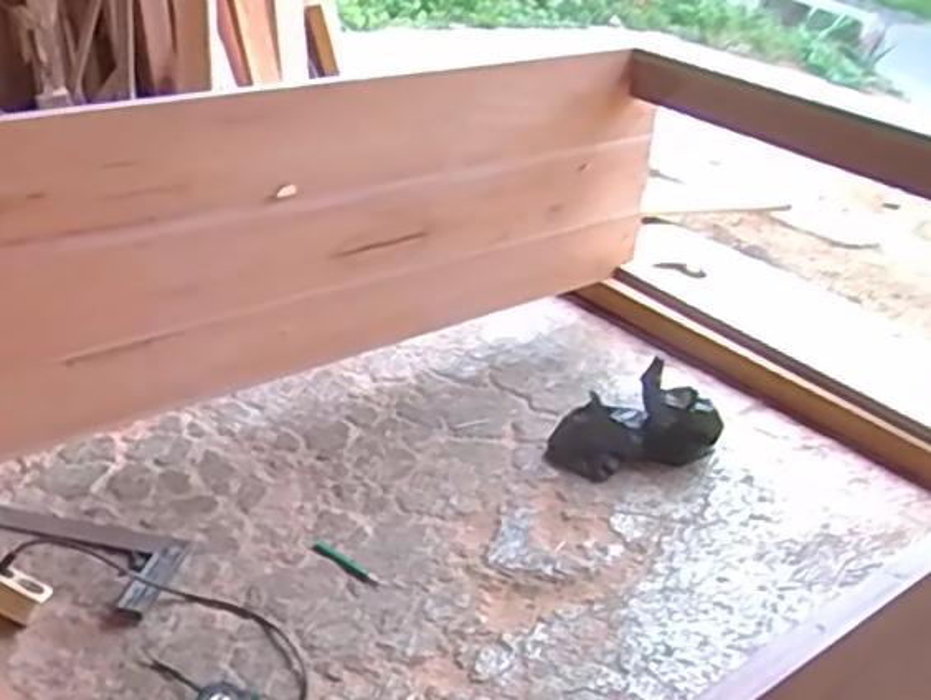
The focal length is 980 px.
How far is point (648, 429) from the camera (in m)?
1.67
